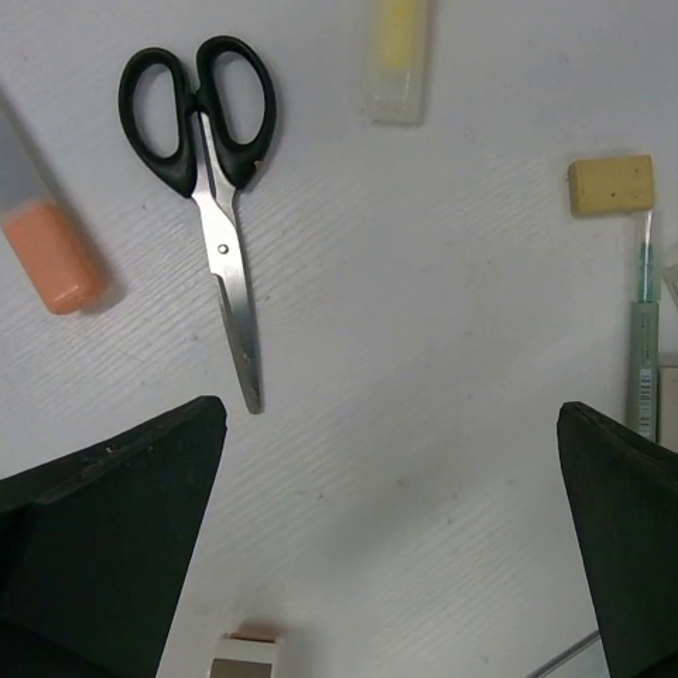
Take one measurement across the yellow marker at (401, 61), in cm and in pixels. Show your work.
Physical size ≈ 2.3 cm
Edge pixels: (369, 61), (424, 62)
Size in the image = √((424 - 369)² + (62 - 61)²) = 55 px
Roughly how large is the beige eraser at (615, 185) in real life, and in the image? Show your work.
Physical size ≈ 3.4 cm
Edge pixels: (569, 189), (652, 182)
Size in the image = √((652 - 569)² + (189 - 182)²) = 83 px
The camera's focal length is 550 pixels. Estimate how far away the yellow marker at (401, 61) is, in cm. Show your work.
Distance = focal length × physical size / size in the image = 550 × 2.3 / 55 = 23.0 cm
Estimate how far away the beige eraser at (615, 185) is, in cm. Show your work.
Distance = focal length × physical size / size in the image = 550 × 3.4 / 83 = 22.5 cm
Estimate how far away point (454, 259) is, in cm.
23.9
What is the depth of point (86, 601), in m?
0.09
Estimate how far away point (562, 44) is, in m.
0.24
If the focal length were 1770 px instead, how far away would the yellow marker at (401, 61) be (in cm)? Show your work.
Distance = focal length × physical size / size in the image = 1770 × 2.3 / 55 = 74.0 cm
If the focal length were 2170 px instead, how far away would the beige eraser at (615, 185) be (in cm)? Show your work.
Distance = focal length × physical size / size in the image = 2170 × 3.4 / 83 = 88.9 cm
